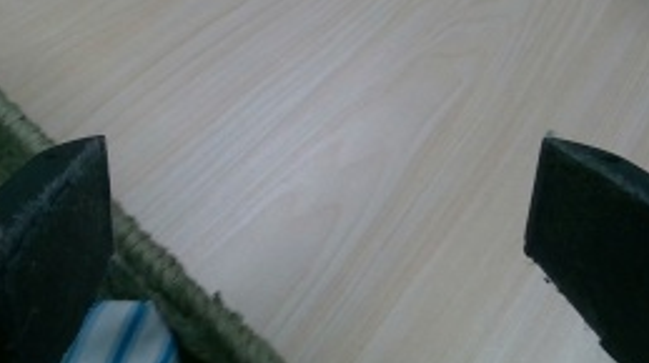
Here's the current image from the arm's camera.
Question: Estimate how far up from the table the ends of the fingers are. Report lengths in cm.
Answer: 14.1

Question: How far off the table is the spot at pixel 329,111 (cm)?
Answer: 0.0

